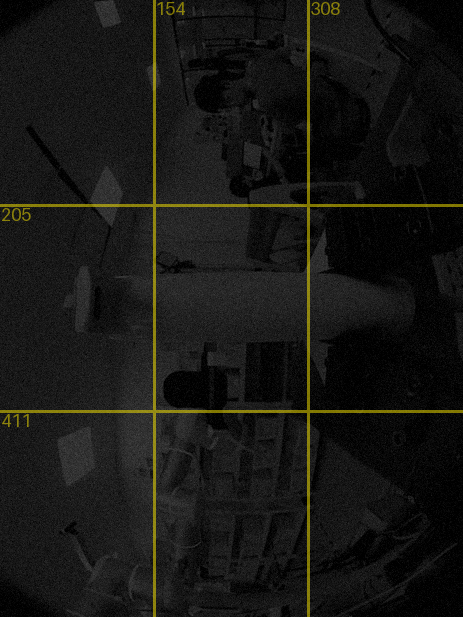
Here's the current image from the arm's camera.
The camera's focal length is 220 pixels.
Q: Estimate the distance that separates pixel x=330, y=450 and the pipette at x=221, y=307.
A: 2.47 m
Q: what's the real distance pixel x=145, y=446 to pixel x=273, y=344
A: 2.18 m
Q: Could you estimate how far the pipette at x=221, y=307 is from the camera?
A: 0.07 m
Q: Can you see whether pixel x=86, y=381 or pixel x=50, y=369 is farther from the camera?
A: Pixel x=86, y=381
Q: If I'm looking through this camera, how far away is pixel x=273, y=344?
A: 2.12 m
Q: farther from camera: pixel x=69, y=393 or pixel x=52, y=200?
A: Pixel x=69, y=393
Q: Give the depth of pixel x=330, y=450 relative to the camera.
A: 1.79 m
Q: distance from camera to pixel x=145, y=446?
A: 2.41 m
